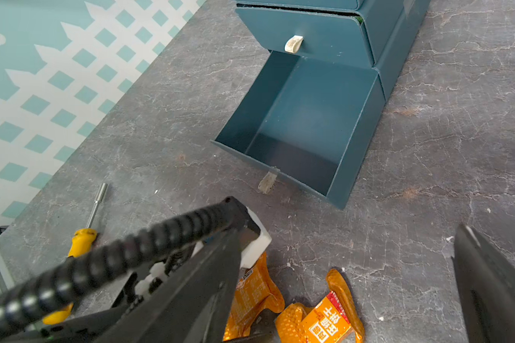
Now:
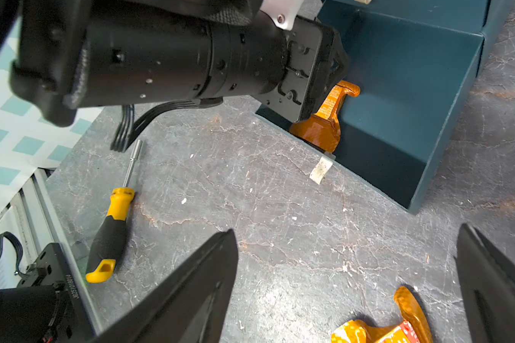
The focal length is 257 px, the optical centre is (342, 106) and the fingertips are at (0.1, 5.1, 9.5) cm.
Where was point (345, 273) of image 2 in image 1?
[289, 268]
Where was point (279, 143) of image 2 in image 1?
[236, 169]
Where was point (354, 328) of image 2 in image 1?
[294, 309]
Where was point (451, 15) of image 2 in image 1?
[351, 58]
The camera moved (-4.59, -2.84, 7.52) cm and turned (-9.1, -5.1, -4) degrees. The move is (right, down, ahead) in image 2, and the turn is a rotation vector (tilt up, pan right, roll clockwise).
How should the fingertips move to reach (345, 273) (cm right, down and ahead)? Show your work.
Match in image 1: (289, 268)
Lens distortion: small
Without the rotation = (289, 268) rotated by (9.1, 5.1, 4) degrees = (307, 211)
Disparity in y = 211 - 273 = -62 px
Pixels from centre = 211 - 106 = 105 px
Depth = (focal length * move down - pixels from centre * move ahead) / disparity = (257 * (-2.84) - 105 * 7.52) / (-62) = (-729.88 - 789.6) / (-62) = -1519.48 / (-62) = 24.5 cm
Right of the camera ~ 0.3 cm
Down from the camera ~ 14.9 cm
From the fingertips = (right, down, depth) - fingertips = (0.3, 14.9, 24.5) - (0.1, 5.1, 9.5) = (0.2, 9.8, 15.0) cm
Would closing now pinch that exact spot? no
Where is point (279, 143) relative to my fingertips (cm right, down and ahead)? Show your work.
Match in image 1: (236, 169)
Lens distortion: small, but non-square pixels can throw off triangulation
Depth ~ 33.2 cm
Right of the camera ~ -8.0 cm
Down from the camera ~ 4.4 cm
From the fingertips = (right, down, depth) - fingertips = (-8.0, 4.4, 33.2) - (0.1, 5.1, 9.5) = (-8.1, -0.7, 23.7) cm
Would closing now pinch that exact spot? no
